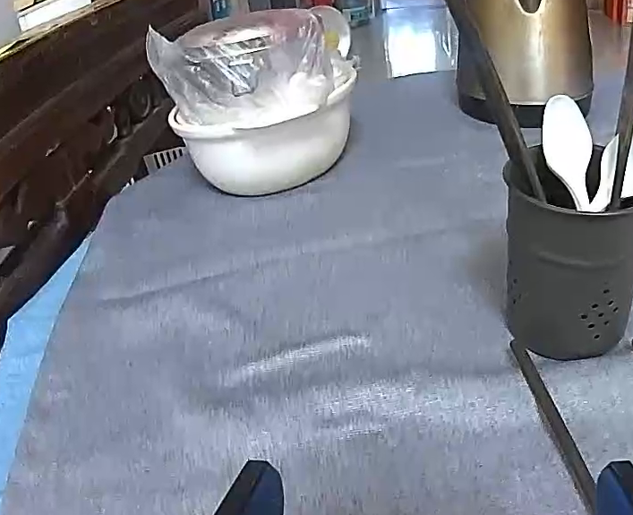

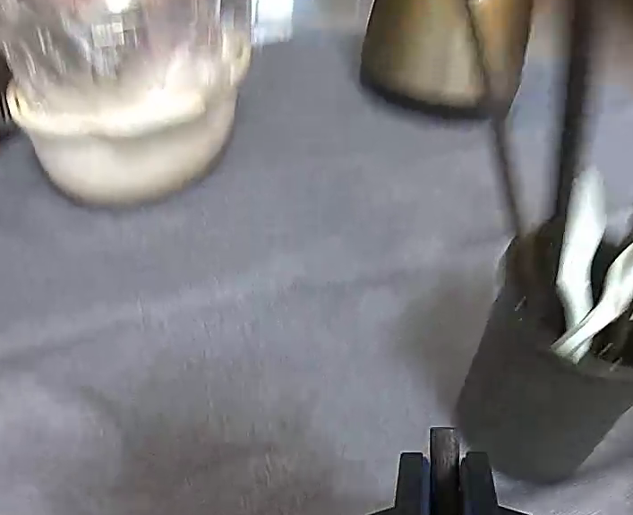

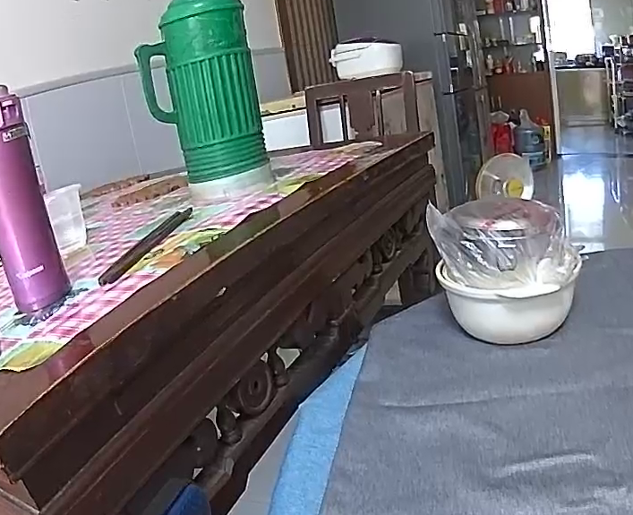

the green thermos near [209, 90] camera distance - 29 inches.
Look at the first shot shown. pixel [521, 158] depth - 10 inches.
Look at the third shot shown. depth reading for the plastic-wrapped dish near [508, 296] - 23 inches.
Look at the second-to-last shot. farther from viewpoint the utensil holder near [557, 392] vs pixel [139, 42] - Pixel [139, 42].
